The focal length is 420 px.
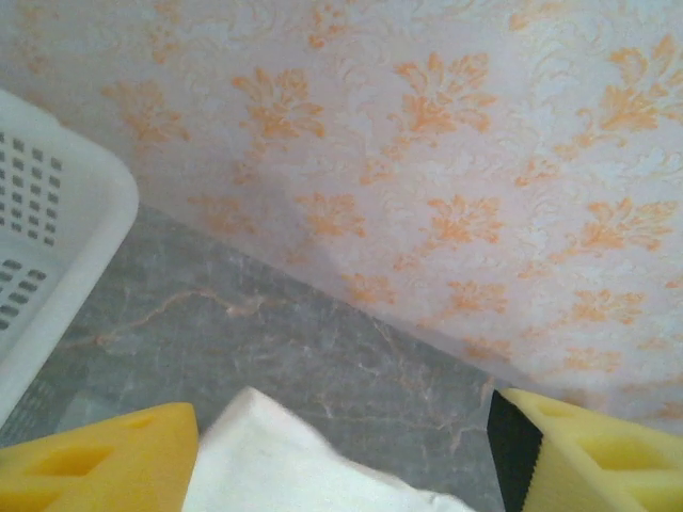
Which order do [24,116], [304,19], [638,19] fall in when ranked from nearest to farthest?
[638,19], [304,19], [24,116]

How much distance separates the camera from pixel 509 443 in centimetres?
8.1

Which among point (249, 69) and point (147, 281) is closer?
point (249, 69)

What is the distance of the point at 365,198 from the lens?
0.944 ft

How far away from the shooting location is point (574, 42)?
0.18 m

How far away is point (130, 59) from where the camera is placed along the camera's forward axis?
0.792 feet

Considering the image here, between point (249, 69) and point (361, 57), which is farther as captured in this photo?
point (249, 69)

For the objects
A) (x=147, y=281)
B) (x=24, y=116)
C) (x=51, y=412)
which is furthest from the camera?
(x=147, y=281)

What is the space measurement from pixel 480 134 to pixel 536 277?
0.14 meters

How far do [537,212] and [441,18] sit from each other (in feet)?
0.45

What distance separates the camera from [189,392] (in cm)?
30.4

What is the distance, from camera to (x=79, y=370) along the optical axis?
0.911ft

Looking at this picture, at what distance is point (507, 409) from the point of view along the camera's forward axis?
82mm

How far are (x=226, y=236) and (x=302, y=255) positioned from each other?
67 millimetres

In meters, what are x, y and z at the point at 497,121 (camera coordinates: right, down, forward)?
(0.085, -0.071, 0.219)

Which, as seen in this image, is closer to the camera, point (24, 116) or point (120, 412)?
point (24, 116)

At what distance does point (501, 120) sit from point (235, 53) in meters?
0.14

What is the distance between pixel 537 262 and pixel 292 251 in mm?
189

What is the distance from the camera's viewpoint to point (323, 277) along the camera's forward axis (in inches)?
14.83

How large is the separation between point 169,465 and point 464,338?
0.37 metres

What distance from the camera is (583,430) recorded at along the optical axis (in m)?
0.07

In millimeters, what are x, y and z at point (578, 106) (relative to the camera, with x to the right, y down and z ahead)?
(118, -74, 203)

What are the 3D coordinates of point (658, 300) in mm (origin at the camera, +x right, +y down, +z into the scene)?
(235, 31, 302)
